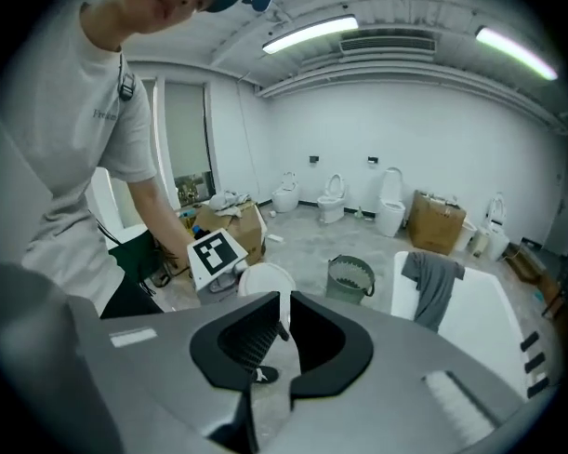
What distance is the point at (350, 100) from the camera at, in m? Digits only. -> 1.727
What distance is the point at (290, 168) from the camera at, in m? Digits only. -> 2.972
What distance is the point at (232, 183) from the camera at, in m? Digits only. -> 2.432
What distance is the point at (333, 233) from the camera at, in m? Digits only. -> 1.962
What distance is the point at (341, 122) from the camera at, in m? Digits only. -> 1.988
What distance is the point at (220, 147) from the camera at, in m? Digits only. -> 2.075
